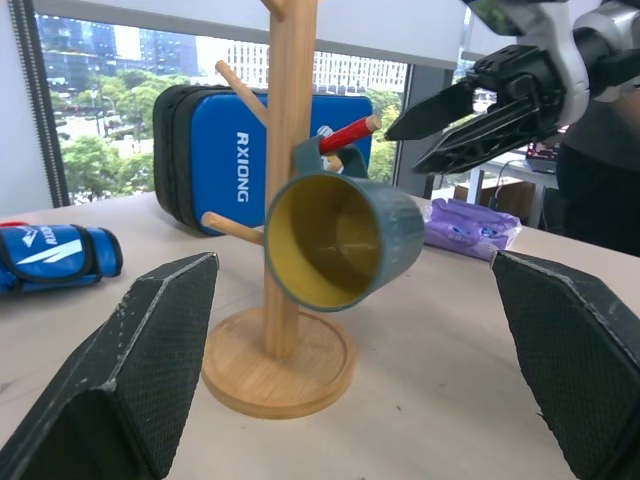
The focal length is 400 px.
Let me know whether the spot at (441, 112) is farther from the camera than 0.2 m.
yes
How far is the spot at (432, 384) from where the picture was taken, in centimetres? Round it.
approximately 30 cm
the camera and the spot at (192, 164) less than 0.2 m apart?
no
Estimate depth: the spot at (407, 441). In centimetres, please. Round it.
approximately 25 cm
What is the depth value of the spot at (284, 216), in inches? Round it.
approximately 10 in
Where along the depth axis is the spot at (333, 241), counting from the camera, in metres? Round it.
approximately 0.29 m
